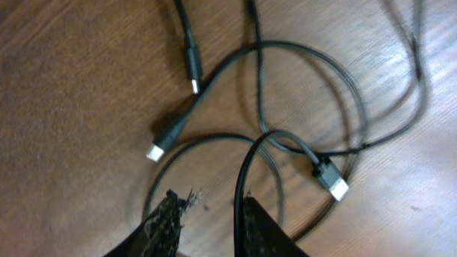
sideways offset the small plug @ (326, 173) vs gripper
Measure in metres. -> Right 0.071 metres.
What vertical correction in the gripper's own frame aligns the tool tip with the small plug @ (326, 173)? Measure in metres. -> Down 0.026 metres.
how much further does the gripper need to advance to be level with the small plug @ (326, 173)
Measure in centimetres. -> 5.4 centimetres.
